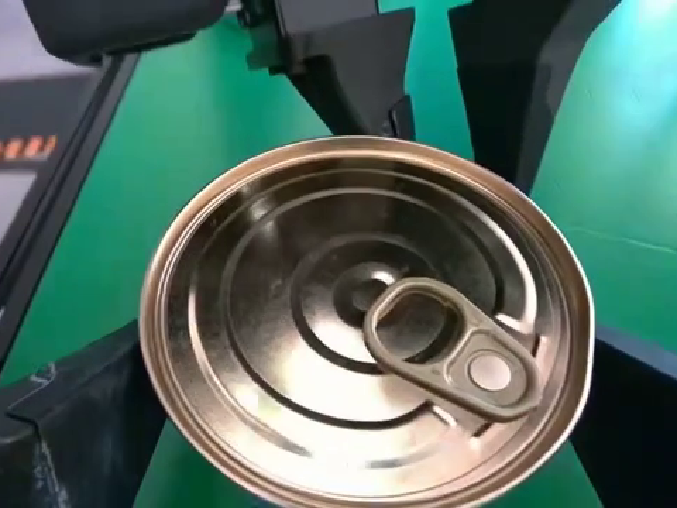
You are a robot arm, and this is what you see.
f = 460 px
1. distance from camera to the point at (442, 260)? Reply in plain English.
The camera sees the point at (442, 260) at a depth of 9.4 centimeters.
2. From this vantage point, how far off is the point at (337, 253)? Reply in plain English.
The distance from the camera to the point at (337, 253) is 9.5 centimeters.
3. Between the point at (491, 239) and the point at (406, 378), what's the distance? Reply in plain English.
As the crow flies, the point at (491, 239) to the point at (406, 378) is 3.4 centimeters.
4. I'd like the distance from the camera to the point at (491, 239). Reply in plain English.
The scene depth at the point at (491, 239) is 9.3 centimeters.
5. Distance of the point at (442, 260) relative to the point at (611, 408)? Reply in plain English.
Straight-line distance, the point at (611, 408) to the point at (442, 260): 4.0 centimeters.
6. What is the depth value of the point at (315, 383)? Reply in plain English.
The camera's distance to the point at (315, 383) comes out to 8.1 centimeters.
